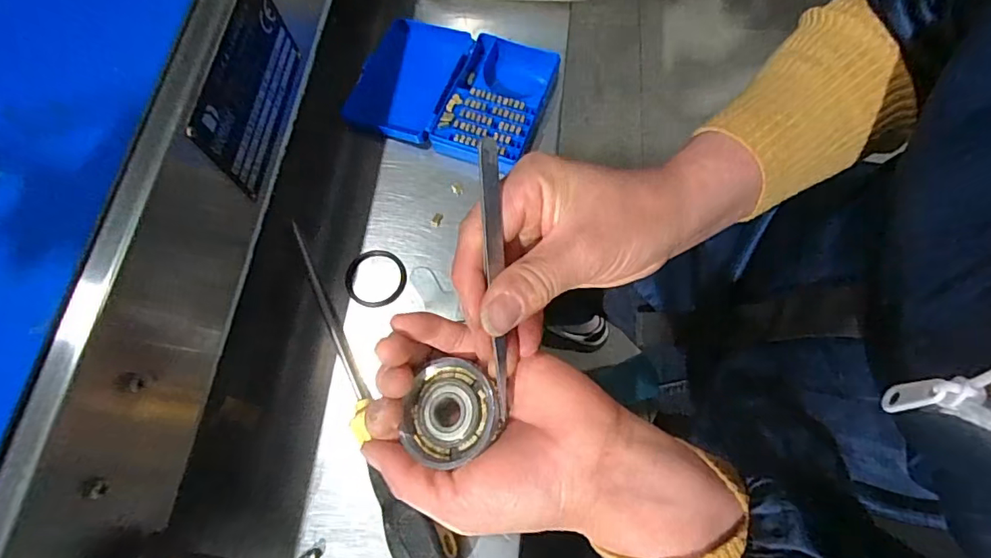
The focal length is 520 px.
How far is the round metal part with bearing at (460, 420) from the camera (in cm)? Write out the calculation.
Edges: (451, 356), (451, 470)
Physical size parallel to the image plane ≈ 5.3 cm
Apparent size = 470 - 356 = 114 px
Distance from the camera = focal length × physical size / apparent size = 520 × 5.3 / 114 = 24.2 cm
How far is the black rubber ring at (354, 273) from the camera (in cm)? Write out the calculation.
Edges: (344, 278), (407, 278)
Physical size parallel to the image plane ≈ 4.3 cm
Apparent size = 407 - 344 = 63 px
Distance from the camera = focal length × physical size / apparent size = 520 × 4.3 / 63 = 35.5 cm
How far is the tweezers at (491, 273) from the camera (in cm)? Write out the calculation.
Edges: (489, 137), (504, 414)
Physical size parallel to the image plane ≈ 12.2 cm
Apparent size = √((504 - 489)² + (414 - 137)²) = 277 px
Distance from the camera = focal length × physical size / apparent size = 520 × 12.2 / 277 = 22.9 cm
